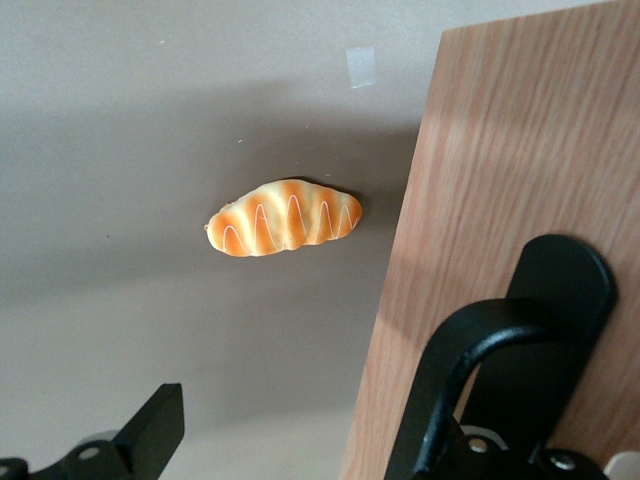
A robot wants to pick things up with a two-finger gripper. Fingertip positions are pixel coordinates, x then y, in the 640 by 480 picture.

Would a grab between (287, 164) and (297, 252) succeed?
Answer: Yes

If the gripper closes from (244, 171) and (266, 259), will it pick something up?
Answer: Yes

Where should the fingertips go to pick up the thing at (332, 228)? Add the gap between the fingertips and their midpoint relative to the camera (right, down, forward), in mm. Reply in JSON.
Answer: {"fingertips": [[282, 166], [289, 251]], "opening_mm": 80, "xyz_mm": [-33, -31, 347]}

